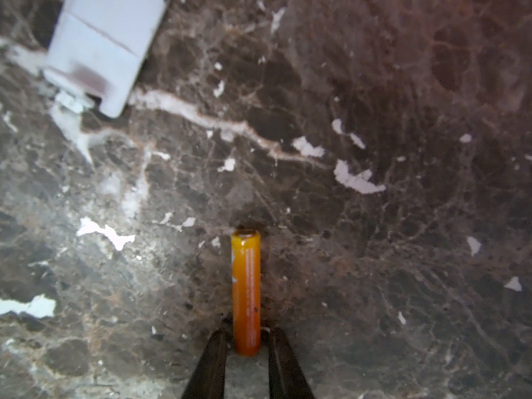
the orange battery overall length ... 4.5 cm
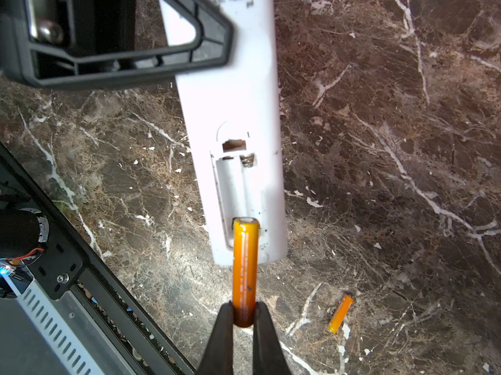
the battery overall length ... 4.3 cm
